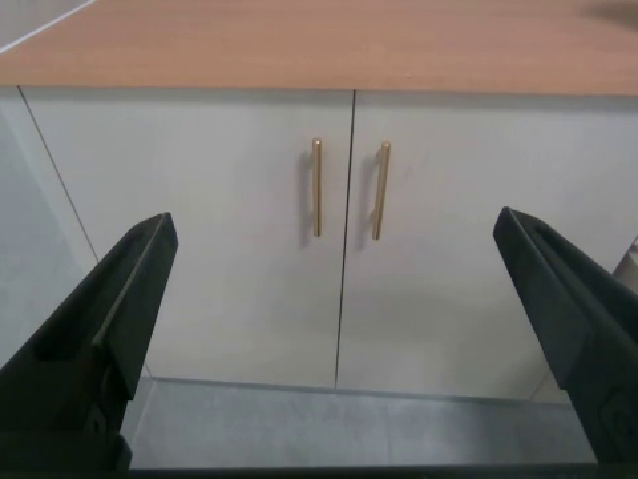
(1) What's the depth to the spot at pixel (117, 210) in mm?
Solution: The distance from the camera to the spot at pixel (117, 210) is 584 mm.
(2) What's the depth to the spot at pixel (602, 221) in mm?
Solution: The distance from the camera to the spot at pixel (602, 221) is 550 mm.
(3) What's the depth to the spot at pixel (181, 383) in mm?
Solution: The distance from the camera to the spot at pixel (181, 383) is 986 mm.
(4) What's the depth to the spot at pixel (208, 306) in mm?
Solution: The distance from the camera to the spot at pixel (208, 306) is 713 mm.
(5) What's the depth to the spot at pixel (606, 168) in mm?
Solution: The distance from the camera to the spot at pixel (606, 168) is 500 mm.
